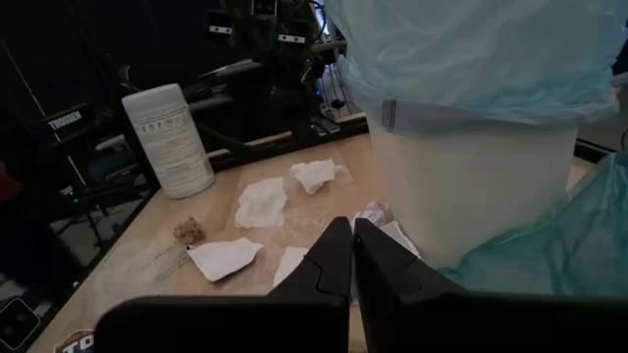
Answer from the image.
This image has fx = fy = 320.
point (510, 229) depth estimate: 29.2 cm
larger camera distance point (177, 196) or point (381, 107): Point (177, 196)
measured depth of point (504, 86): 22.4 cm
spatial distance point (381, 107) to point (289, 25): 38.7 cm
camera-to-point (145, 104) distance: 57.3 cm
